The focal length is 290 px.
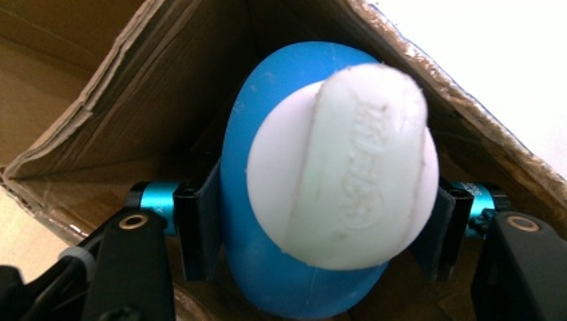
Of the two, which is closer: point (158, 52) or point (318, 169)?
point (318, 169)

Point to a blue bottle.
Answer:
[268,134]

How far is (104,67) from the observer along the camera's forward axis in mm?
74

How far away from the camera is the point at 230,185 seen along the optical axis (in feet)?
0.276

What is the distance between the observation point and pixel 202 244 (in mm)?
79

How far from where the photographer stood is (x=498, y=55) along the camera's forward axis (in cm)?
23.6

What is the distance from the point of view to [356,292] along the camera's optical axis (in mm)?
86

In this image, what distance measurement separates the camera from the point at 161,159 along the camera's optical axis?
0.175m

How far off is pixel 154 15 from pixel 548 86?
0.300 metres

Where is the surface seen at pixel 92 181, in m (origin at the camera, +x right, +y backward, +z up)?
(-0.068, -0.103, -0.007)

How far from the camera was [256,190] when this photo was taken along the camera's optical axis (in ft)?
0.220

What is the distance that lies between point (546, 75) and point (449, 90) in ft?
0.800

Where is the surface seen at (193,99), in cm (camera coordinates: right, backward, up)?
(-4.8, -15.4, 3.2)

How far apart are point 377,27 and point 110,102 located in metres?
0.077

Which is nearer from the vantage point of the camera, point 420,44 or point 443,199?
point 443,199

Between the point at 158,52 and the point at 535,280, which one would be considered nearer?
the point at 535,280

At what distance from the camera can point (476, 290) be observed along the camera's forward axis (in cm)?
7.3

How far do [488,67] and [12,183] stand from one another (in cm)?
30.0
